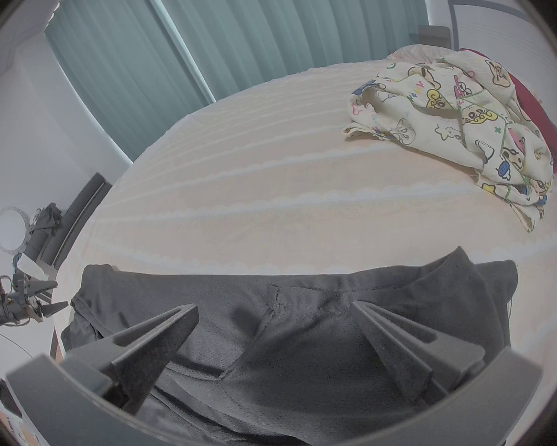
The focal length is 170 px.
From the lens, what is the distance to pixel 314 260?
128 millimetres

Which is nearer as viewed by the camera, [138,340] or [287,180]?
[138,340]

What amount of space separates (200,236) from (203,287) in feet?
0.241

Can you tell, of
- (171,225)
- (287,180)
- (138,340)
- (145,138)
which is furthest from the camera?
(145,138)

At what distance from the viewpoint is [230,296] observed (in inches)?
4.60

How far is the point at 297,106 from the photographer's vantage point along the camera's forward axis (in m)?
0.351

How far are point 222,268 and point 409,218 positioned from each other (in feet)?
0.563

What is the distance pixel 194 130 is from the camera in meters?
0.557

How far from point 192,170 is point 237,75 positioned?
4.067 feet

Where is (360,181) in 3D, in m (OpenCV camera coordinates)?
(0.084, -0.043, 0.160)

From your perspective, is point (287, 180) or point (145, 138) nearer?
point (287, 180)

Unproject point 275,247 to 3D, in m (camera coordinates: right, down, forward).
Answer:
(-0.002, 0.022, 0.145)

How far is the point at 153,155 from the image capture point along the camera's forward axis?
1.977 feet

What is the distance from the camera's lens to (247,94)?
27.42 inches

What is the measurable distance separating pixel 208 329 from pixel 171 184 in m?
0.315

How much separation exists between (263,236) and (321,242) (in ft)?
0.177

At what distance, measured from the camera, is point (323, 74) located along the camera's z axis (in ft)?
1.794

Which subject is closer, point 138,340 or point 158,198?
point 138,340

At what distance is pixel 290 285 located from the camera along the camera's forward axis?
0.109m

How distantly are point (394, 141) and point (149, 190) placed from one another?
0.505 m

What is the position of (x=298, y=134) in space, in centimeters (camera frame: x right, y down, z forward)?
(3.4, -14.7, 25.8)

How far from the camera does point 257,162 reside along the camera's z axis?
241mm

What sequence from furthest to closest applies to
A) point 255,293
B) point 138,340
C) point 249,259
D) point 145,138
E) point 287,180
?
1. point 145,138
2. point 287,180
3. point 249,259
4. point 255,293
5. point 138,340
